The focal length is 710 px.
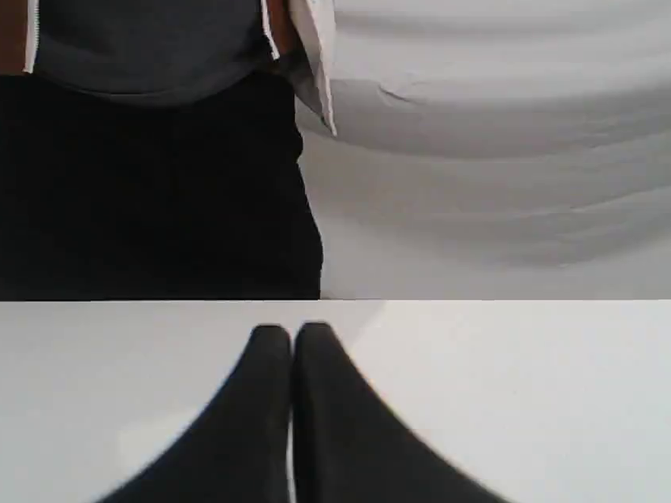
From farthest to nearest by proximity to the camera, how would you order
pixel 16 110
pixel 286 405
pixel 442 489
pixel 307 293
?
1. pixel 307 293
2. pixel 16 110
3. pixel 286 405
4. pixel 442 489

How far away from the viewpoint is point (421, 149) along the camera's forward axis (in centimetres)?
116.1

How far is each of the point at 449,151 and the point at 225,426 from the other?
112.2 cm

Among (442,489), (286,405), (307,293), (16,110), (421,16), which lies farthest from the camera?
(421,16)

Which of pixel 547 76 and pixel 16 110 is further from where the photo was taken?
pixel 547 76

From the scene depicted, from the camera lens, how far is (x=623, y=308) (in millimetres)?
711

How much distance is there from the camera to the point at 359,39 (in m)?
1.070

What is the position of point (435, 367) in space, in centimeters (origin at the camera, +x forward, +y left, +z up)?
(59.8, -8.1, -9.5)

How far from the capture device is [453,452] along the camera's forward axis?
0.495 metres

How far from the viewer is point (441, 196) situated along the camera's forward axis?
1.211 metres

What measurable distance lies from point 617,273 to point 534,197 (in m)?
0.242

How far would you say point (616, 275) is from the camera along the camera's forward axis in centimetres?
135.1

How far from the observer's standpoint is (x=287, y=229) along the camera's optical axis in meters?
0.840

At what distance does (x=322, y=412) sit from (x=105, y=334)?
591 mm

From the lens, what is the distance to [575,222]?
4.203 ft

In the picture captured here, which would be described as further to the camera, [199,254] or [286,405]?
[199,254]

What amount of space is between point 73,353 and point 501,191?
82.0 centimetres

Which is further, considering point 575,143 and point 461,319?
point 575,143

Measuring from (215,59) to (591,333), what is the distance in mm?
432

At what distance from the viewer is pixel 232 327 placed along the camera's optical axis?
2.157 feet

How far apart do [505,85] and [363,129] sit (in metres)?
0.234

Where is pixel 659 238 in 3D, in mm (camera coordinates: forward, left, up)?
(1336, -581, 26)

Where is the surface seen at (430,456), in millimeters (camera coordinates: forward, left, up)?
(78, -10, -22)
